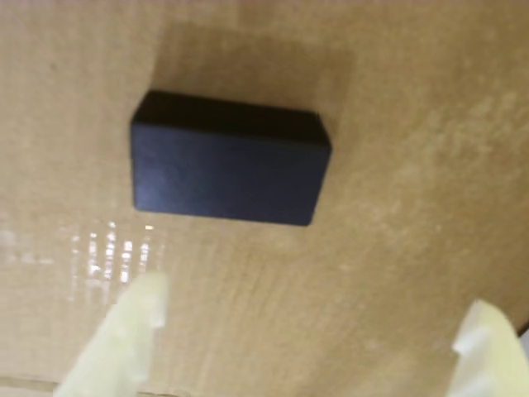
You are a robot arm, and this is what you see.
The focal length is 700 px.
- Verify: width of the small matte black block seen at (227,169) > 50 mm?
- no
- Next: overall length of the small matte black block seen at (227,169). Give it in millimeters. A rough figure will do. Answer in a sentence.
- From one end to the other, the small matte black block seen at (227,169) is roughly 34 mm.
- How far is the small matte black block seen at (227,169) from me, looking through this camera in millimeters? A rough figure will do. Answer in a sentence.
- The camera is separated from the small matte black block seen at (227,169) by 124 mm.
